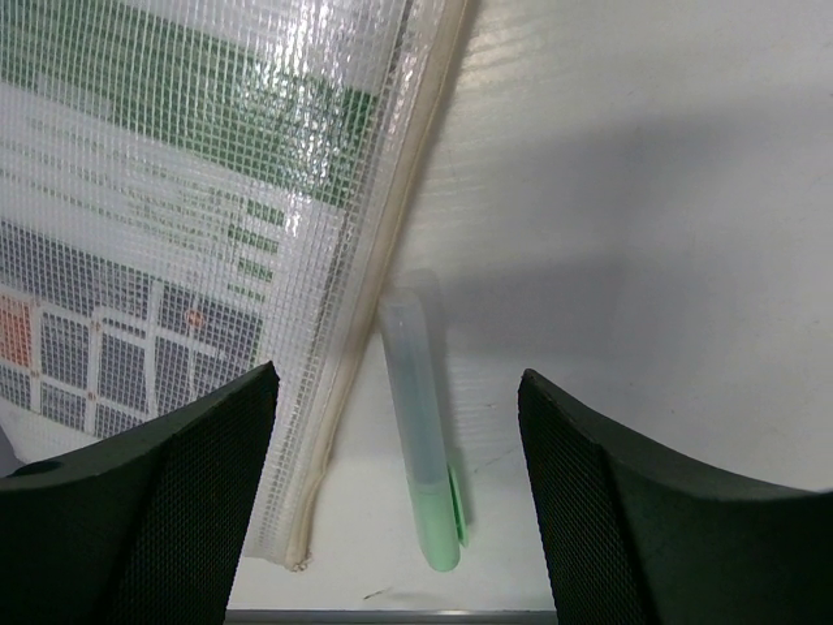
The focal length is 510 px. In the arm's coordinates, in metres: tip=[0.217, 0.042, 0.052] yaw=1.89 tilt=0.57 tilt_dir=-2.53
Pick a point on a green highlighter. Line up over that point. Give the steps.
Green highlighter: pixel (432, 481)
Going straight down, the gripper lands at: (415, 336)
Error right in the image ~ 0.008 m
Error up in the image ~ -0.059 m
Image right, in the arm's axes = (cos(yaw), sin(yaw)) = (cos(1.89), sin(1.89)) = (-0.314, 0.949)
Image up, in the arm's axes = (-sin(yaw), cos(yaw)) = (-0.949, -0.314)
Move = error right * image right + error up * image up = 0.008 * (-0.314, 0.949) + (-0.059) * (-0.949, -0.314) = (0.053, 0.026) m
New position = tip + move = (0.217, 0.042) + (0.053, 0.026) = (0.270, 0.068) m
Length of the move = sqrt(0.053**2 + 0.026**2) = 0.059 m
Lined up before the move (within 0.02 m)? 0.059 >= 0.02, so no
